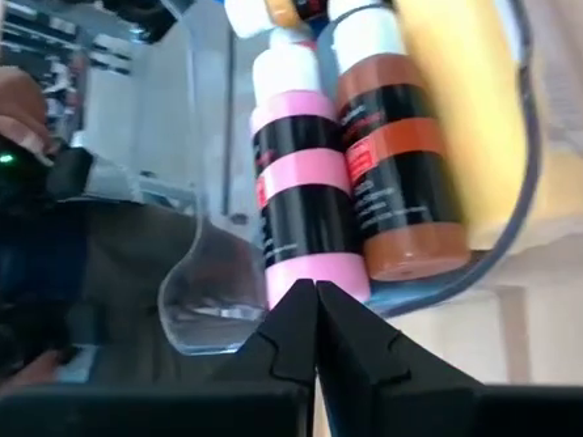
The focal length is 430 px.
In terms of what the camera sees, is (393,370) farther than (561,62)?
No

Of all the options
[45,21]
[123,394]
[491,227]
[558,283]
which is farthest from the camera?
[45,21]

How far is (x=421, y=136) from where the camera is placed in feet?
0.50

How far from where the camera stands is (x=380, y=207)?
0.15m

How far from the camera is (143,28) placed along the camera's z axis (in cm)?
52.9

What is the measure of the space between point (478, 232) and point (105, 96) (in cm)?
349.6

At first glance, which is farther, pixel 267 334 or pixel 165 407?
pixel 267 334

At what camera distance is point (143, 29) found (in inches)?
20.93

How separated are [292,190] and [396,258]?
0.04 m

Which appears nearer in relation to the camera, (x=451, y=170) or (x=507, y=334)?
(x=451, y=170)

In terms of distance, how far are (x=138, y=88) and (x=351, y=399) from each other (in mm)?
3472

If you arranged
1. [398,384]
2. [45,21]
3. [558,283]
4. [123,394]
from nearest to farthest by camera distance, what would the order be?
[123,394]
[398,384]
[558,283]
[45,21]

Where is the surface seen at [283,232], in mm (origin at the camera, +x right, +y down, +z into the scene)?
(-3, 5, 154)

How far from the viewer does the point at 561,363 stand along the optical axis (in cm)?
15.7

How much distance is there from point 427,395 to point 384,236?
10.3 cm

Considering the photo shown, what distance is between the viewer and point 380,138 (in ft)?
0.51

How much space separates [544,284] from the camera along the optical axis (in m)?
0.16

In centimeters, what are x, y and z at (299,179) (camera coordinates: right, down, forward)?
(0.3, -1.4, 15.8)

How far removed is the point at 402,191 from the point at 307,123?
0.05 m

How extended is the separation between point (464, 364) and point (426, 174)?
0.09 metres

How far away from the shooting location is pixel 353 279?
0.479 ft

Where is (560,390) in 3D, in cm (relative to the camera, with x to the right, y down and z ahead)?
(2.3, 1.4, 3.6)

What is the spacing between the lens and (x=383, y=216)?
0.483 ft
